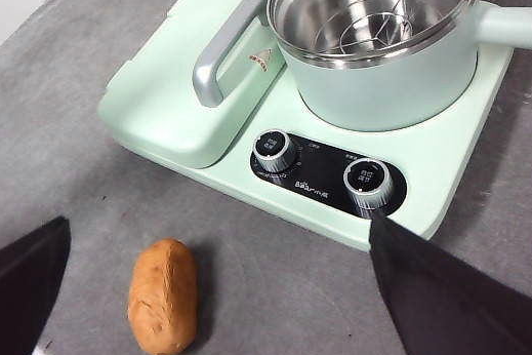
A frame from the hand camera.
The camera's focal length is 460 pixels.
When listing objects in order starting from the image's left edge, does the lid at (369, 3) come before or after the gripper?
After

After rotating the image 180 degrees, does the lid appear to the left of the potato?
Yes

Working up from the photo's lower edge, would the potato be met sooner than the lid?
Yes

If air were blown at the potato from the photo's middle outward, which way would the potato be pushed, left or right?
Left

